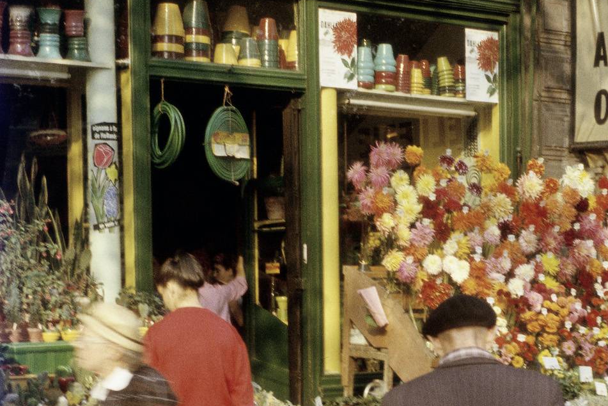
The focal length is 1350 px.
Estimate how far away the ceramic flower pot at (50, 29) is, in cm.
831.2
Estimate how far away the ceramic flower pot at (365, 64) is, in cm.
982.8
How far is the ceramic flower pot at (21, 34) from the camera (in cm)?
821.1
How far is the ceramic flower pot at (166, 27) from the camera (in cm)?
875.8
